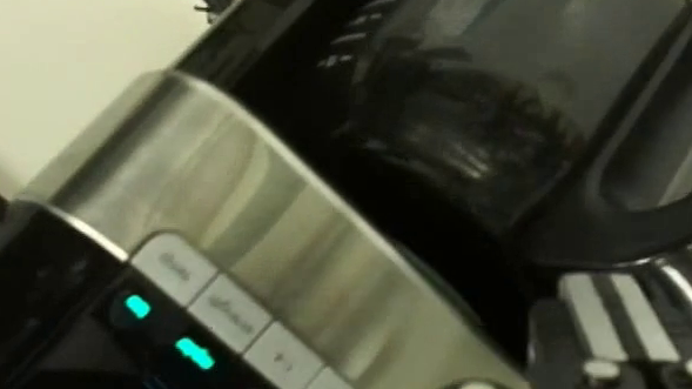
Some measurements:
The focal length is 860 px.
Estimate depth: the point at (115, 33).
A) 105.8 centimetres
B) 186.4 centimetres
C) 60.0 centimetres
C
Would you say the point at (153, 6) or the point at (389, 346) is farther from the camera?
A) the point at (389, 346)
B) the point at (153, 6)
B
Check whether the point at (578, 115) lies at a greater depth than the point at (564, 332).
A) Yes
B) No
A
